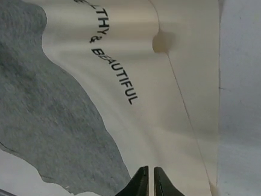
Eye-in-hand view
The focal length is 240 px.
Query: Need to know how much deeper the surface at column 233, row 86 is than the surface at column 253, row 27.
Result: About 0.8 inches further away.
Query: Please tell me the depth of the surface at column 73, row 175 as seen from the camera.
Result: Maybe 10.7 inches.
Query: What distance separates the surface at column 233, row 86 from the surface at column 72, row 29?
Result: Best guess: 4.0 inches.
